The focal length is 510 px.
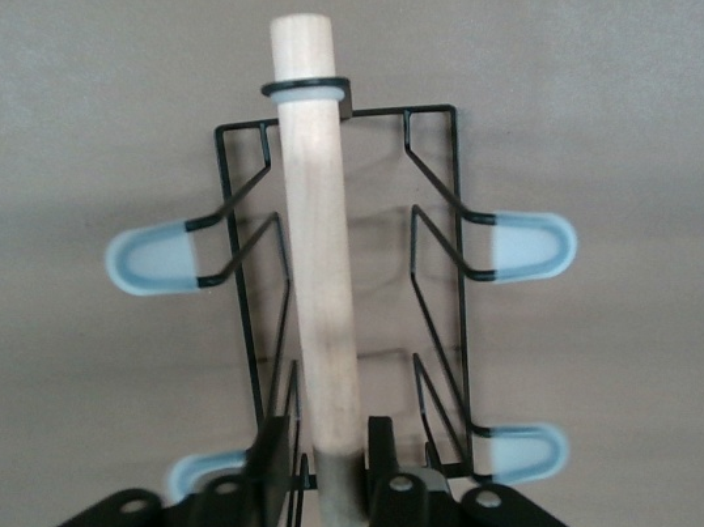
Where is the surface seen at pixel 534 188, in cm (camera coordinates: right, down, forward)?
(10.4, -4.3, 28.7)

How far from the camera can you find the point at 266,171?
28.5 cm

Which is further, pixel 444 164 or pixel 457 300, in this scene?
pixel 457 300

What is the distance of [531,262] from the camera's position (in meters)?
0.146

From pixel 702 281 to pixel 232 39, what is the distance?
30.5 cm

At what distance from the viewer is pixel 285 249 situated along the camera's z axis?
11.73 inches

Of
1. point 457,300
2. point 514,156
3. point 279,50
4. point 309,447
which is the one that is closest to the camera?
point 279,50

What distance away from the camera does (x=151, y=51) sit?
27.1cm

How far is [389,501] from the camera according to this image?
0.112 meters

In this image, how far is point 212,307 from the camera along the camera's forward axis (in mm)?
308

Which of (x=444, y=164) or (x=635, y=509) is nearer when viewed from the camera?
(x=444, y=164)

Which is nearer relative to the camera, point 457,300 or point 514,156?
point 514,156

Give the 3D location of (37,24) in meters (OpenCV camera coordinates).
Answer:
(-0.168, -0.128, 0.269)

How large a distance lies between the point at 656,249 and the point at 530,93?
0.119 metres

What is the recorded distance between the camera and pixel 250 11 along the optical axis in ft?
0.871

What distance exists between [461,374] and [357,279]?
0.293 feet

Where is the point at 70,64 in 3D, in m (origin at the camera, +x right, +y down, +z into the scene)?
(-0.153, -0.108, 0.274)

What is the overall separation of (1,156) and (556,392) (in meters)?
0.359

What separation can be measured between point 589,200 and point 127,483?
0.343 meters

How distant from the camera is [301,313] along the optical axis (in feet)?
0.422

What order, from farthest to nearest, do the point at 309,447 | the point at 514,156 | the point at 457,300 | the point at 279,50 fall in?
the point at 309,447 → the point at 457,300 → the point at 514,156 → the point at 279,50

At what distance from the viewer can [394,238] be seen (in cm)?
29.5

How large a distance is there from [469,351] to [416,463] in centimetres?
8.5
